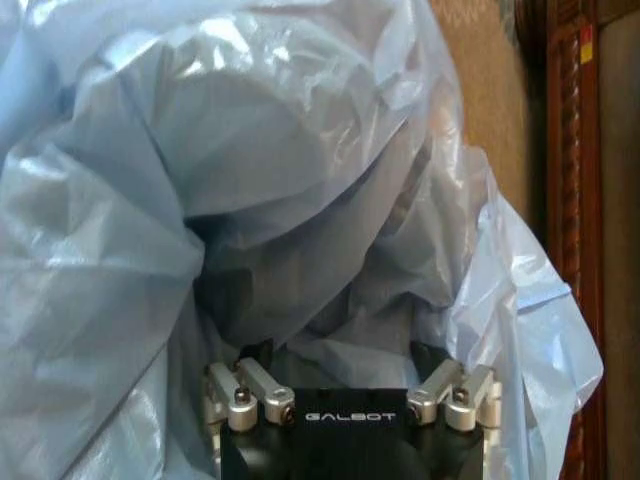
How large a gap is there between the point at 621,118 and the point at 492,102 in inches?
8.64

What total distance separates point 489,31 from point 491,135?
0.183 metres

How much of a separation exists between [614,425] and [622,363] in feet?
0.241

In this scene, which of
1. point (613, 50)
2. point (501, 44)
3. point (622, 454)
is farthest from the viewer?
point (501, 44)

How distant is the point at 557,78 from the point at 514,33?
181 millimetres

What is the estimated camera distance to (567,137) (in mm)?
615

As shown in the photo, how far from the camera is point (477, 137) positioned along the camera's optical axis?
663mm

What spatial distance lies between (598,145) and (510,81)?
0.773ft

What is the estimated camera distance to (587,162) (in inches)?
22.86

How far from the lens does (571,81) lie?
62.4 cm

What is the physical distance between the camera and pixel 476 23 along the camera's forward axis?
0.696 meters

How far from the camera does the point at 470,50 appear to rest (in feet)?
2.223

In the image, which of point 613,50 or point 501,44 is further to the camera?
point 501,44

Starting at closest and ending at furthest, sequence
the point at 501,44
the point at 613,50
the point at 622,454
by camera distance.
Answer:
the point at 622,454 < the point at 613,50 < the point at 501,44

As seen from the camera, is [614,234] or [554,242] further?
[554,242]

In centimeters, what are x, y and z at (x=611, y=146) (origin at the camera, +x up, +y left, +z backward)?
(13.0, -50.1, -56.0)

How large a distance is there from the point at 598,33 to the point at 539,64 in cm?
21.0

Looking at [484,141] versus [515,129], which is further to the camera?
[515,129]

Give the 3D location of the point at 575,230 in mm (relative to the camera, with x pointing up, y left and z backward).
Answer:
(21, -453, -579)

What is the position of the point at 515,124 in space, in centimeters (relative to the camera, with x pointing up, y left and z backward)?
(21.1, -44.3, -74.4)

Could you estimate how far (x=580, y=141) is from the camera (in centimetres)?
59.4

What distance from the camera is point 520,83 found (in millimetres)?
769

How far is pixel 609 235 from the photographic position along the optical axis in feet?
1.790
